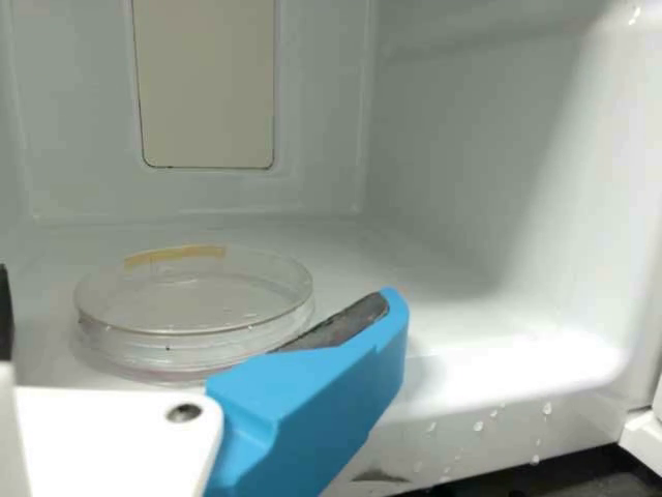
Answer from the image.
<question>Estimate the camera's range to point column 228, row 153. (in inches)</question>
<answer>14.5</answer>
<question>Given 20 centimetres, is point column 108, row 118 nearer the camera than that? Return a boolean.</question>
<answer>False</answer>
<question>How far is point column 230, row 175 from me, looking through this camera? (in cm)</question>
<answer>37.2</answer>
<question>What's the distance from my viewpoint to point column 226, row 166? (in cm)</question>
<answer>37.0</answer>
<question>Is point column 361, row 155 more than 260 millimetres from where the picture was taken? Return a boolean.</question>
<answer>True</answer>
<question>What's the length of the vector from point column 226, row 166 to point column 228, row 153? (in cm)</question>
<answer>1.0</answer>
